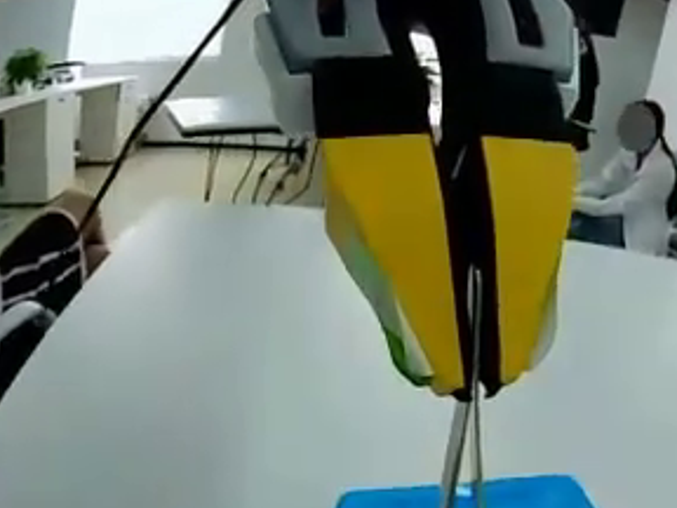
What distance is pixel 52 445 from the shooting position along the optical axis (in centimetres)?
26.8

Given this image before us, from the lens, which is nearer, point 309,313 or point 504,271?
point 504,271

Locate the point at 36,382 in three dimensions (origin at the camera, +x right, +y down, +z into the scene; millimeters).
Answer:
(-238, 82, 323)

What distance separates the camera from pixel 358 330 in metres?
0.432

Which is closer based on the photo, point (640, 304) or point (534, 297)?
point (534, 297)

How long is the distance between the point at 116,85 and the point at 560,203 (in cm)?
438.8

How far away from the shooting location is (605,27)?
148.2cm

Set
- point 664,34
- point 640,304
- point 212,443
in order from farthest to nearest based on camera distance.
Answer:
1. point 664,34
2. point 640,304
3. point 212,443

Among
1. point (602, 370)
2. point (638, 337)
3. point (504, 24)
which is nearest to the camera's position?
point (504, 24)

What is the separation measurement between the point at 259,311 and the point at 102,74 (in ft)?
15.764

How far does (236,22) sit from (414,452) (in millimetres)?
4503

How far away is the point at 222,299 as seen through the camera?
462 mm

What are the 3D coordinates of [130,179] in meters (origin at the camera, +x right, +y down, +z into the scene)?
(-1.600, -0.600, 3.547)

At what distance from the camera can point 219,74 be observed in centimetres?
423.8

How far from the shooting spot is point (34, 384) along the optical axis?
320 millimetres

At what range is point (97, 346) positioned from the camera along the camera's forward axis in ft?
1.229

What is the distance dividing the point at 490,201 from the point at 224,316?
37.7 centimetres

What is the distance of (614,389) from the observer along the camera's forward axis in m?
0.374

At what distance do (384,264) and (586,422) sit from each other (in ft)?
1.081

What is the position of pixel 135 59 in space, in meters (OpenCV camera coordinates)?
(-2.005, -1.866, 4.222)

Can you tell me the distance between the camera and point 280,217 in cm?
70.1

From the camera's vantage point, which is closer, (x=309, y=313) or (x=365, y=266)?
(x=365, y=266)

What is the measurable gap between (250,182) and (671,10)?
12.865 feet
